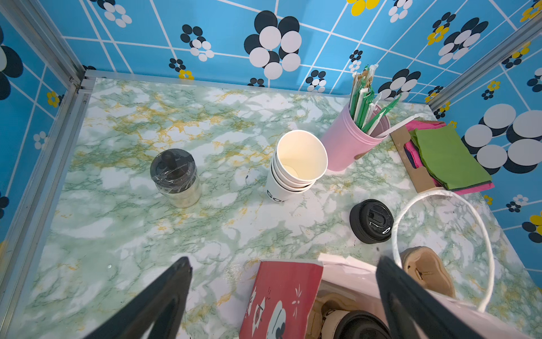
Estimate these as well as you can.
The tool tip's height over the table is 30.7cm.
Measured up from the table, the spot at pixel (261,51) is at 8.6cm.
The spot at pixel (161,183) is 10.9cm above the table.
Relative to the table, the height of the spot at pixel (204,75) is 0.0cm.
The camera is 41.0cm above the table.
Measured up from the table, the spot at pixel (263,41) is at 11.4cm.
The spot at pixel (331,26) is 17.7cm above the table.
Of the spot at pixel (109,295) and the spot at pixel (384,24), the spot at pixel (109,295) is lower.
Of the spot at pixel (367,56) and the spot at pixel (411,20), the spot at pixel (411,20) is higher.
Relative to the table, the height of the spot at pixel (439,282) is 5.9cm.
